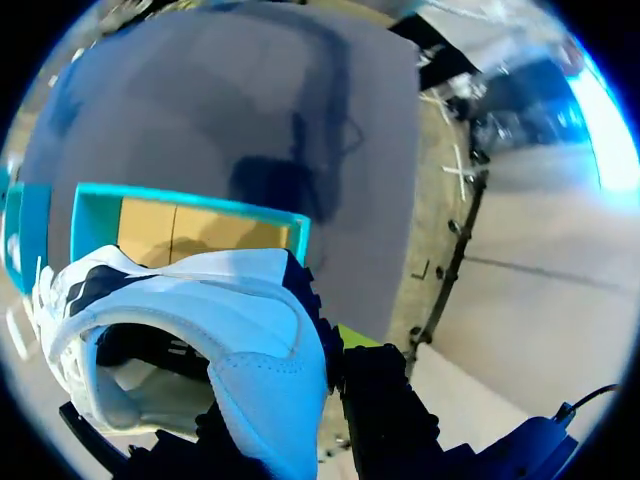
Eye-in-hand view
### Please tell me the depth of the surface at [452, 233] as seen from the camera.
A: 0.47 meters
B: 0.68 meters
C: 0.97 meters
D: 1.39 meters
D: 1.39 meters

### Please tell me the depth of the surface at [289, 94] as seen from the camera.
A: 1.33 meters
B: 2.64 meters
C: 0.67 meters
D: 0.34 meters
D: 0.34 meters

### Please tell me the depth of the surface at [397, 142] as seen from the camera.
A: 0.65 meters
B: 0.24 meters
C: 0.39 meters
C: 0.39 meters

